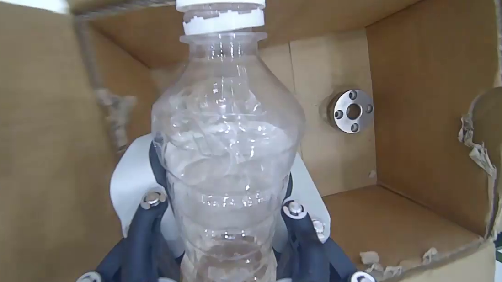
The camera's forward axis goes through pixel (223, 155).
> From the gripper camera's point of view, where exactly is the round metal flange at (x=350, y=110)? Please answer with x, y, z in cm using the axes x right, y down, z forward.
15.0, -5.5, 26.5
